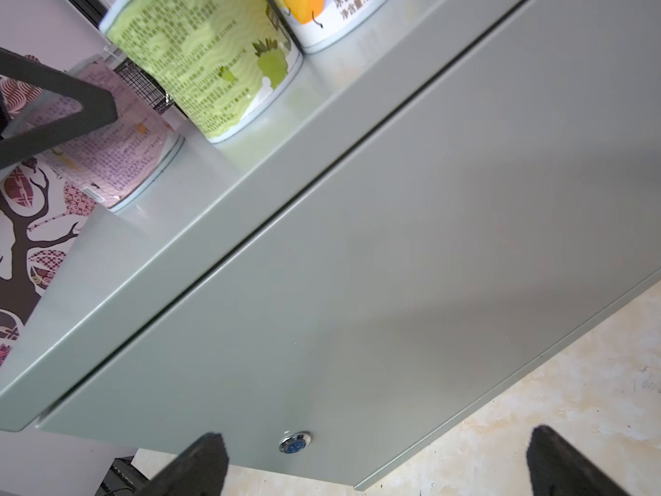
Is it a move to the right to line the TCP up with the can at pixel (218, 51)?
no
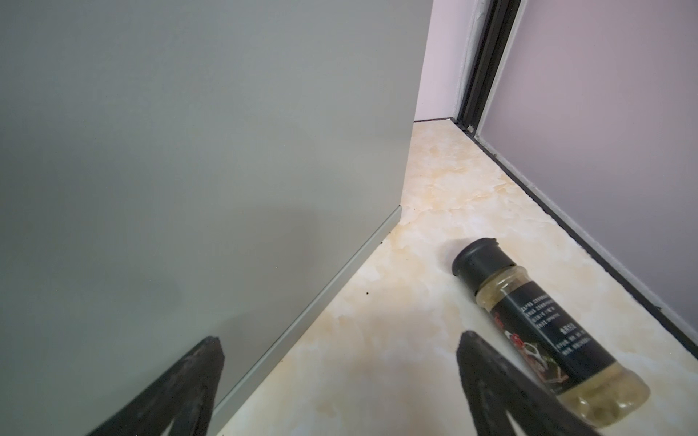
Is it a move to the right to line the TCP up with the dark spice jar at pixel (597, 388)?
yes
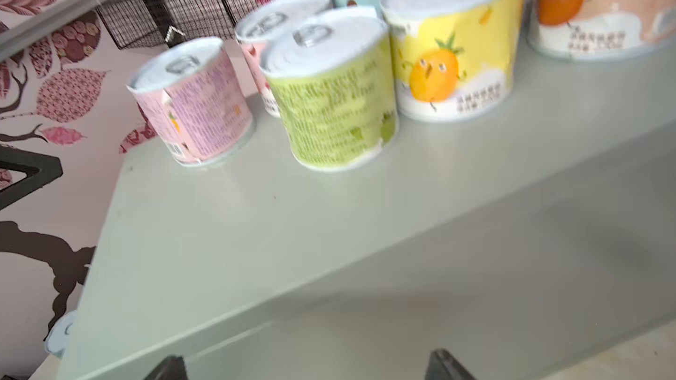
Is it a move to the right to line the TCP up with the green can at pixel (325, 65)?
yes
